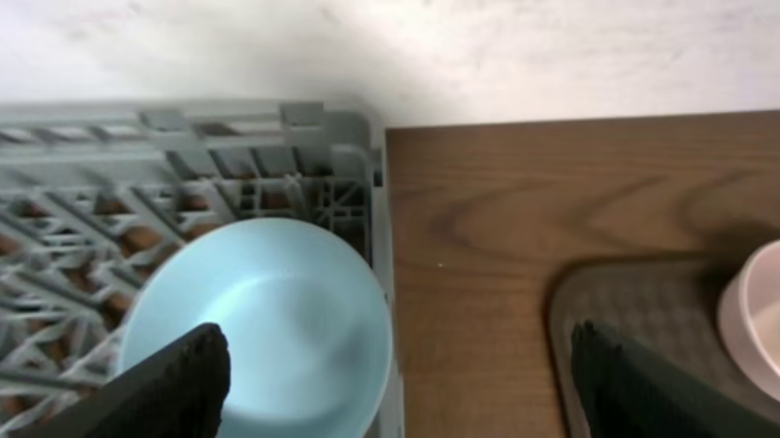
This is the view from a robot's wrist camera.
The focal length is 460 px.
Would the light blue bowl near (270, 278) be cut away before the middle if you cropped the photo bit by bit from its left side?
yes
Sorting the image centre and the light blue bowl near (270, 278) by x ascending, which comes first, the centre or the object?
the object
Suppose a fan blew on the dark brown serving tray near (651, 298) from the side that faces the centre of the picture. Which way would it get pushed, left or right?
right
